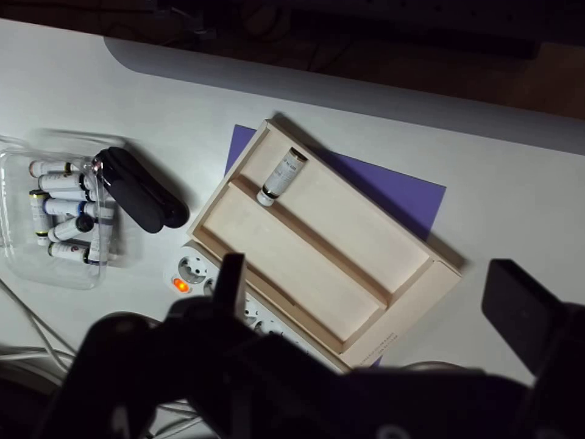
From the camera's view, to catch the white vial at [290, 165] before it topples sideways into the power strip, put the support on its left or right side? -> left
Suppose a hand passes sideways just in front of the lens, blocking the power strip earlier than the white vial. From which side, left or right, did it enter? -> left
